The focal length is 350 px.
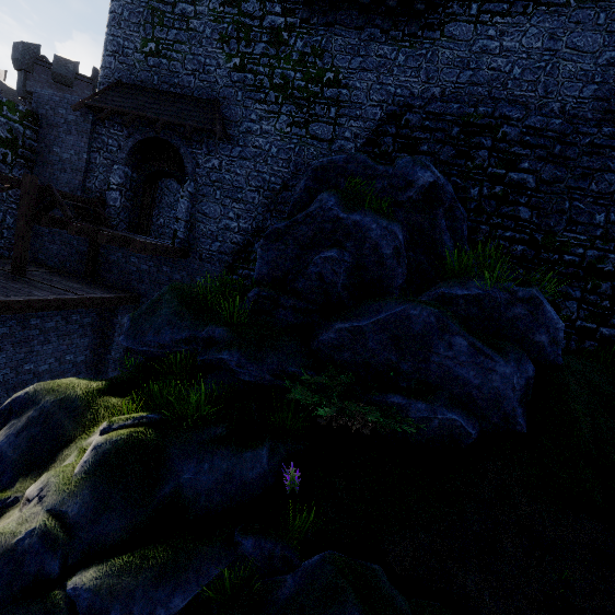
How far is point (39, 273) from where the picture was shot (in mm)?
13245

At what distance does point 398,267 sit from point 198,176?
8975 millimetres

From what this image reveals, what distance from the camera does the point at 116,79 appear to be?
13.9 meters

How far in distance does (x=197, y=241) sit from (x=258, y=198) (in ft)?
9.60

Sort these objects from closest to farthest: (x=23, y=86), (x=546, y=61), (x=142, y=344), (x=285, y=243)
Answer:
(x=142, y=344), (x=285, y=243), (x=546, y=61), (x=23, y=86)

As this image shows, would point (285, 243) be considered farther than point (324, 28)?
No

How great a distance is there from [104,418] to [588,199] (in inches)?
542

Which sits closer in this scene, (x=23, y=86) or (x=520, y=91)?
(x=520, y=91)

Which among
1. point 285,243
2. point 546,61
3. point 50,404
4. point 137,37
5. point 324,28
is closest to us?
point 50,404

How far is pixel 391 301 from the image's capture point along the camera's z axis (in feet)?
24.7

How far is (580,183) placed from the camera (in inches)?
418

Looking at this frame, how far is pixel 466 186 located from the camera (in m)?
11.1

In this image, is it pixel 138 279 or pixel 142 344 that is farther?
pixel 138 279

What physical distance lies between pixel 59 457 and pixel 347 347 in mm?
5897

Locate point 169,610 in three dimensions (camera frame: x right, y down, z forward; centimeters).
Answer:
(-199, 435, 477)

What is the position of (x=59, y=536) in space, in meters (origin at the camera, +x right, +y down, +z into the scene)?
(-3.70, 3.42, 4.95)

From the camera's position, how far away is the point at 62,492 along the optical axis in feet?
17.4

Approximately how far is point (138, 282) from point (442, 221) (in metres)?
11.5

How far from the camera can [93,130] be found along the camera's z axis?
14.3 m

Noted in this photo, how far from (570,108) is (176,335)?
13.1 metres

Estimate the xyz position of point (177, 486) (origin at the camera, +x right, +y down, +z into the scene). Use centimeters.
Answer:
(-219, 302, 570)

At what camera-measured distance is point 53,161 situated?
14.6 m

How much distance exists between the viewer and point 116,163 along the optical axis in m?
14.0
